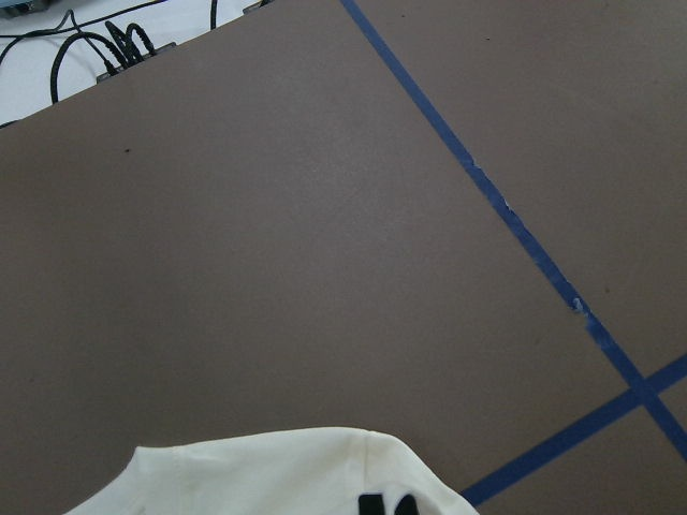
Find the distance between the spot at pixel x=648, y=230 and the camera. Report lengths in centimetres. Number only.
31.7
If you measured from the camera, how much farther would the spot at pixel x=371, y=88 be than the spot at pixel x=32, y=398 (centimetres)? Number only.
6.9
Give the depth of the spot at pixel x=444, y=102 relative to the camera. Report lengths in centimetres. Number only.
37.1
Is the spot at pixel x=420, y=263 less than 69 cm away from where the picture was taken? Answer yes or no.
Yes
